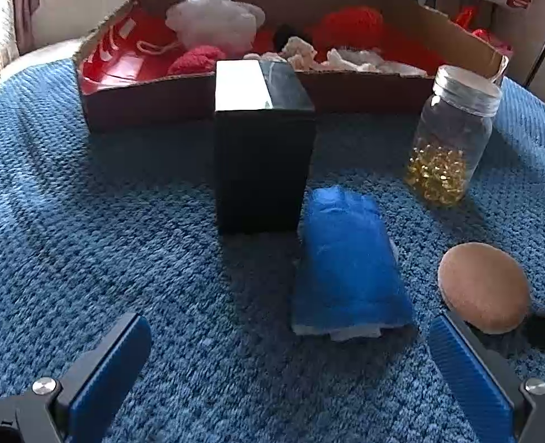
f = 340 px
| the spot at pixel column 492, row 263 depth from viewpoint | 14.7cm |
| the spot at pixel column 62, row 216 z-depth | 16.9cm |
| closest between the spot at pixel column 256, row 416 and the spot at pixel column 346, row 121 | the spot at pixel column 256, row 416 |
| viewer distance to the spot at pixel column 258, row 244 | 16.5cm |
